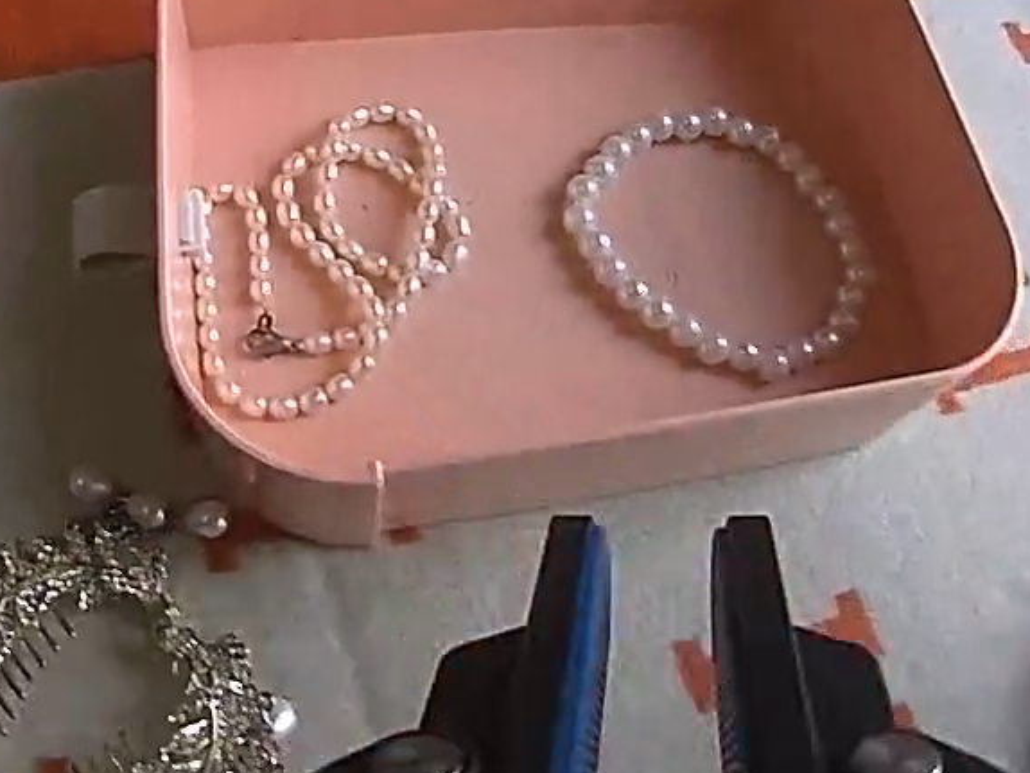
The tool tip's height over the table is 101 mm.
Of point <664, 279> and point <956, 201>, point <956, 201> is higher.
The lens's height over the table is 228 mm.
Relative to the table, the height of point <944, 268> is 26 mm.
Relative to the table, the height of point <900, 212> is 19 mm.
